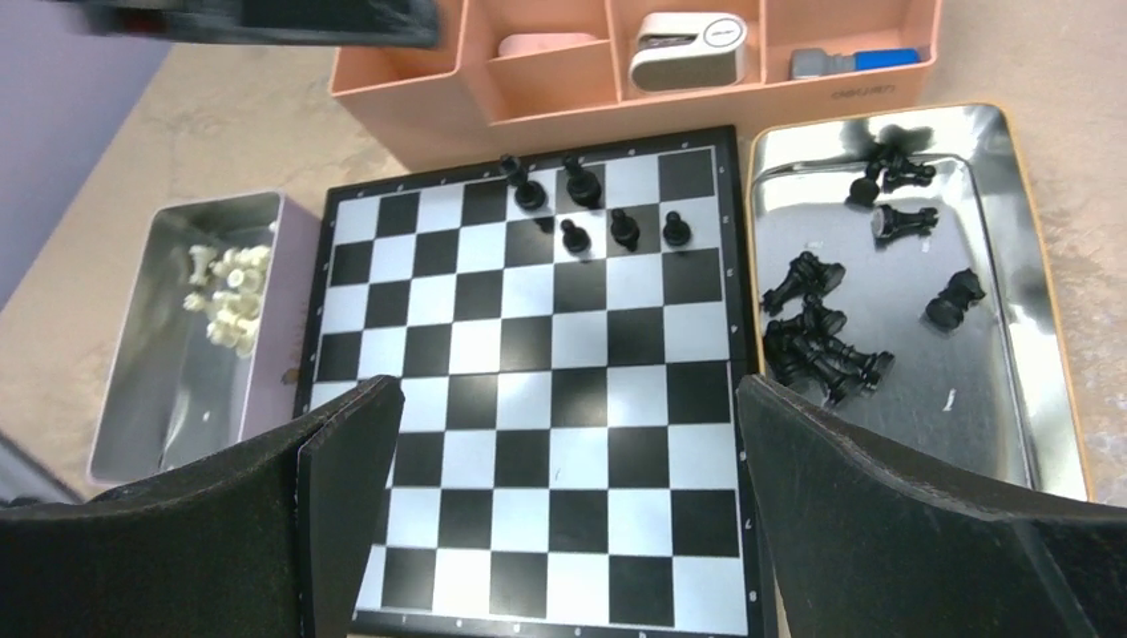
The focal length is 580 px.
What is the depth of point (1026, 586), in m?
0.06
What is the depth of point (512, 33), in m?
0.35
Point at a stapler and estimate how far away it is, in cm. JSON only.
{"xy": [690, 56], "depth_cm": 31.3}
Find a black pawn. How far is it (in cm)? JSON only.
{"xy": [585, 189], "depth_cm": 34.1}
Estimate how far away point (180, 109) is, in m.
0.51
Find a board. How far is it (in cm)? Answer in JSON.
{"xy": [569, 528], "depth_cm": 29.4}
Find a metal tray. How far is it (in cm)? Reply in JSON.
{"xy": [972, 399], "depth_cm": 27.2}
